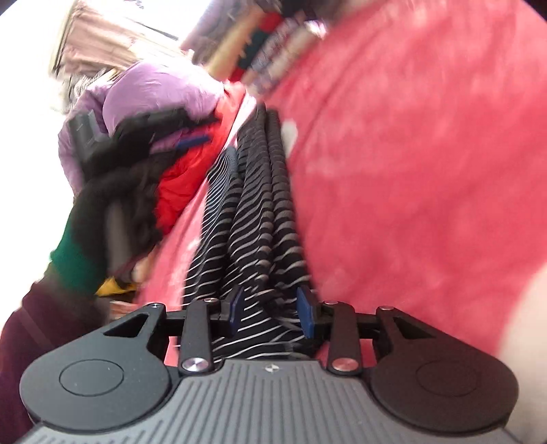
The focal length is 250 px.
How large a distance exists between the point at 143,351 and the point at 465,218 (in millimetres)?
136

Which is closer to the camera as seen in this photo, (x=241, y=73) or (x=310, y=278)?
(x=310, y=278)

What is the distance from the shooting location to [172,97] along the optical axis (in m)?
0.646

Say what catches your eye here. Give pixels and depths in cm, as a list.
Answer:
- striped garment [255,208]: 24.4 cm

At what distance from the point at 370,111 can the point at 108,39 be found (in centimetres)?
260.7

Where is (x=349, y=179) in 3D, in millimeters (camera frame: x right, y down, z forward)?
(57, -36, 180)

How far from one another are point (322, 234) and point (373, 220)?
0.153 ft

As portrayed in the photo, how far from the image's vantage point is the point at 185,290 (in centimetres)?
28.8

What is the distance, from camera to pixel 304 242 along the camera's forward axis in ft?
0.656

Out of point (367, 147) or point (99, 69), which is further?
point (99, 69)

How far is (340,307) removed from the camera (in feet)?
0.307

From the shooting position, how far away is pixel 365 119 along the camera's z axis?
185 mm

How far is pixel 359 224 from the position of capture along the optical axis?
0.517ft

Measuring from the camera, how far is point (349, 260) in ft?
0.505

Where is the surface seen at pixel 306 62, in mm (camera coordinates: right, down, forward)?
(58, -286, 368)

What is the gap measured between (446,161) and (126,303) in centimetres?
119.3

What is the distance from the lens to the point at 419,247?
0.377ft

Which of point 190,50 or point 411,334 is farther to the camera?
point 190,50
